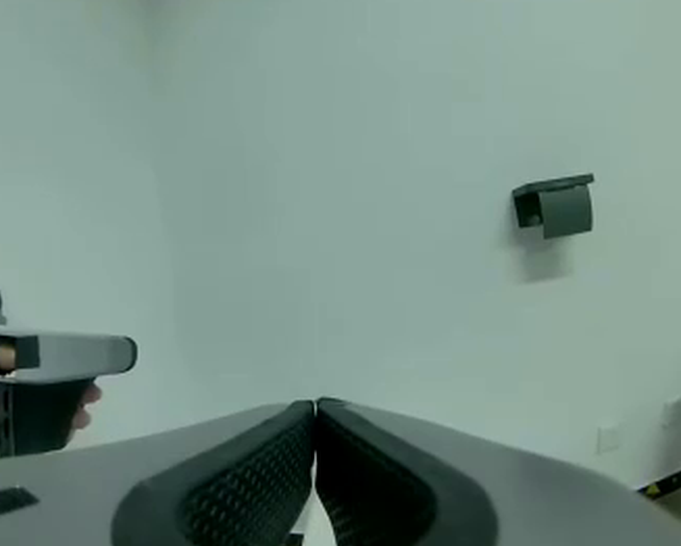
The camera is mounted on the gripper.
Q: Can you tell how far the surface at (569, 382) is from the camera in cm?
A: 74
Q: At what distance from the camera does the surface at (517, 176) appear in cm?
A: 72
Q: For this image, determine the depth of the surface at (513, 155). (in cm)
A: 72
